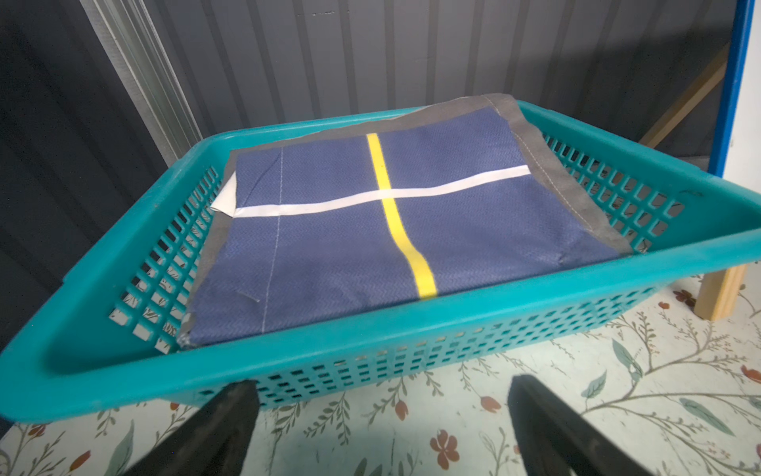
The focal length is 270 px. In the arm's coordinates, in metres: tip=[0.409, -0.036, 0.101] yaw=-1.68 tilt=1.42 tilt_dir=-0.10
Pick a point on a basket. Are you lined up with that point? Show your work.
Basket: pixel (411, 325)
Spot straight below the gripper: (393, 470)
Error right in the image ≈ 0.013 m
Error up in the image ≈ 0.017 m
Image right, in the arm's axes = (cos(yaw), sin(yaw)) = (cos(-1.68), sin(-1.68)) = (-0.109, -0.994)
Image up, in the arm's axes = (-sin(yaw), cos(yaw)) = (0.994, -0.109)
Move = error right × image right + error up × image up = 0.013 × (-0.109, -0.994) + 0.017 × (0.994, -0.109) = (0.015, -0.015) m
Goal = tip + move = (0.409, -0.036) + (0.015, -0.015) = (0.424, -0.051) m
Distance to move = √(0.015² + (-0.015)²) = 0.021 m
Lined up (within 0.02 m)? 0.021 ≥ 0.02, so no
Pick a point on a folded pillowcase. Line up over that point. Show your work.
Folded pillowcase: pixel (371, 214)
Spot straight below the gripper: (393, 470)
Error right in the image ≈ -0.005 m
Error up in the image ≈ 0.102 m
Image right, in the arm's axes = (cos(yaw), sin(yaw)) = (cos(-1.68), sin(-1.68)) = (-0.109, -0.994)
Image up, in the arm's axes = (-sin(yaw), cos(yaw)) = (0.994, -0.109)
Move = error right × image right + error up × image up = -0.005 × (-0.109, -0.994) + 0.102 × (0.994, -0.109) = (0.102, -0.006) m
Goal = tip + move = (0.409, -0.036) + (0.102, -0.006) = (0.511, -0.042) m
Distance to move = √(0.102² + (-0.006)²) = 0.102 m
Lined up before the move (within 0.02 m)? 0.102 ≥ 0.02, so no
